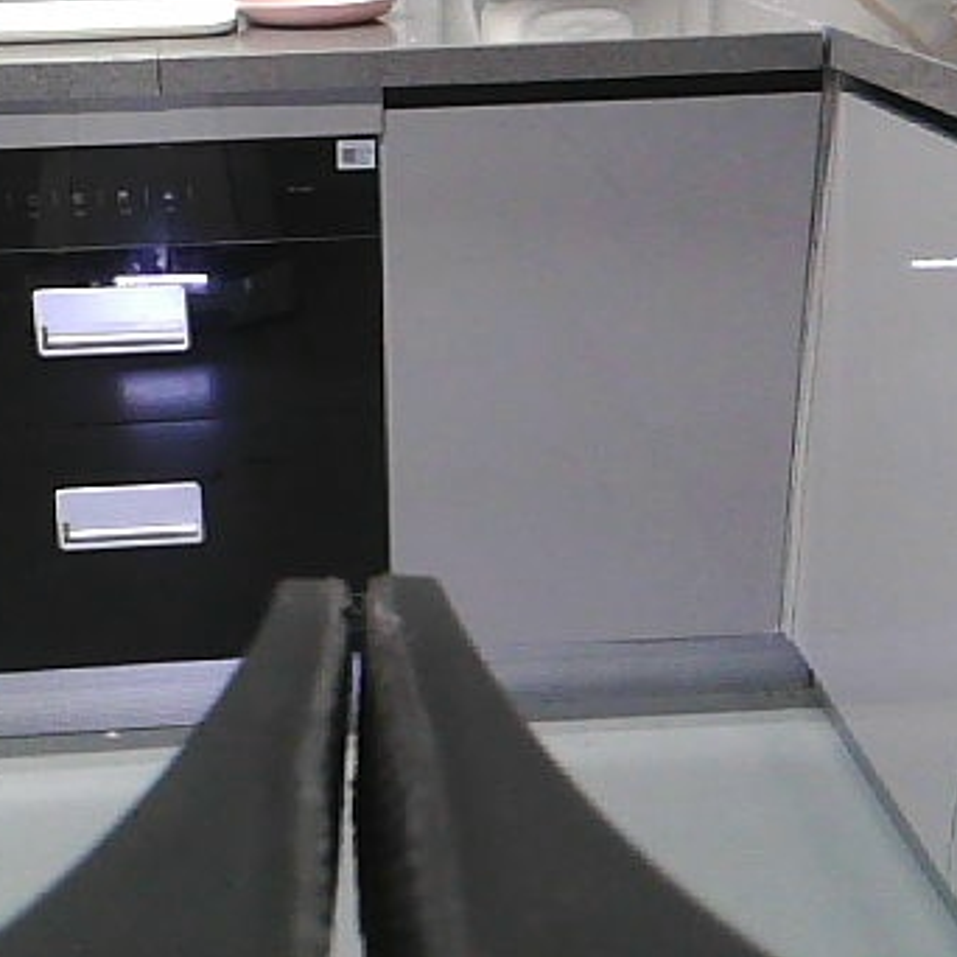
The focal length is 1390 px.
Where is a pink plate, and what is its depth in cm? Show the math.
Location: (278, 6)
Endpoints: (239, 6), (390, 6)
Size in pixels = 390 - 239 = 151 px
Real size ≈ 17.4 cm
Distance = focal length · real size / size in pixels = 1390 · 17.4 / 151 = 160.2 cm
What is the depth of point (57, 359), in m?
1.524
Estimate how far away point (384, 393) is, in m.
1.554
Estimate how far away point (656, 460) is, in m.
1.594
